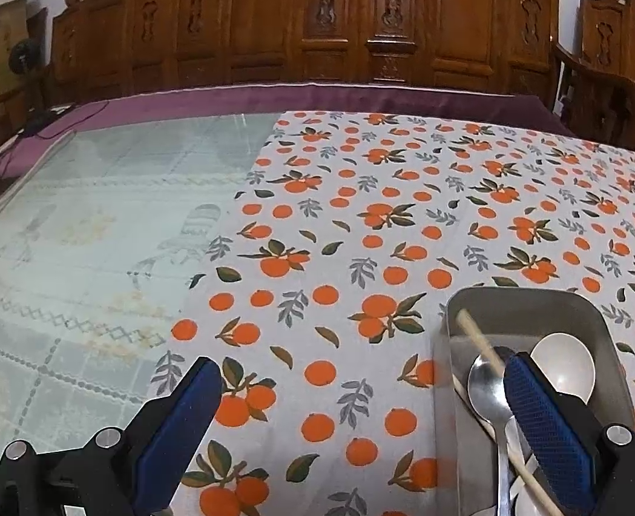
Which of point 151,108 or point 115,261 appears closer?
point 115,261

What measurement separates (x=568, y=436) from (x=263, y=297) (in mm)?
267

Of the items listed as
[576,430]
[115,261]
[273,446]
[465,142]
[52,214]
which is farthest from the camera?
[465,142]

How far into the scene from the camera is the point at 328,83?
111.9 centimetres

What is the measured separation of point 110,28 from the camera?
3.768ft

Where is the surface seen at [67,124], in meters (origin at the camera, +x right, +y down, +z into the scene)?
(-0.969, -0.494, 1.118)

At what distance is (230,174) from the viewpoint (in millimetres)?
475

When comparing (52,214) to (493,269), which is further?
(52,214)

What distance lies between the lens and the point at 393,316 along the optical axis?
28.9 centimetres

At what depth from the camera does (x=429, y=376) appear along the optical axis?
0.25m

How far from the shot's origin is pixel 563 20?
92.8 centimetres

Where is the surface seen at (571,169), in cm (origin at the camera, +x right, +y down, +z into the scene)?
(39.4, -14.1, 47.3)

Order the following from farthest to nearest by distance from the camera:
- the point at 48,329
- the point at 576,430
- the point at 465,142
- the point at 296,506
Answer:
the point at 465,142 → the point at 48,329 → the point at 296,506 → the point at 576,430

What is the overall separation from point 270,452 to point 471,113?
1.00 m

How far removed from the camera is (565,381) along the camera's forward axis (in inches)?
8.18

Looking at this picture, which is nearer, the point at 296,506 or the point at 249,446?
the point at 296,506

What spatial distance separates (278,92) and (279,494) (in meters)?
1.08

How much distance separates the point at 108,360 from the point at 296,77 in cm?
114.0

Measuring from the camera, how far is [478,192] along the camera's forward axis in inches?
16.44

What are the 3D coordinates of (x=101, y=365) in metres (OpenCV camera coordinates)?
(-0.186, 0.089, 0.268)

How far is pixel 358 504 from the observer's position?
18.4 cm

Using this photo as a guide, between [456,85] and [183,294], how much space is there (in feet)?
3.75

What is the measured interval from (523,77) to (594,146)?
2.148 ft
